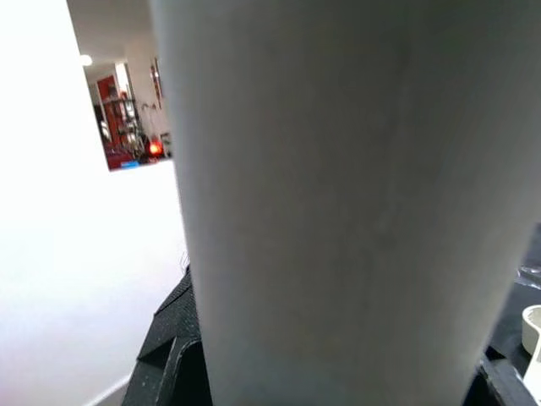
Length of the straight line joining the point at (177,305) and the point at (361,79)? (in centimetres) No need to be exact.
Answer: 6
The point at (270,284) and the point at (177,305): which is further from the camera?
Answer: point at (177,305)
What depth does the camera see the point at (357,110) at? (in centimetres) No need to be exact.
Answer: 4
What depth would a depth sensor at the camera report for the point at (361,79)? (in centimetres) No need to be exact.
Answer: 4
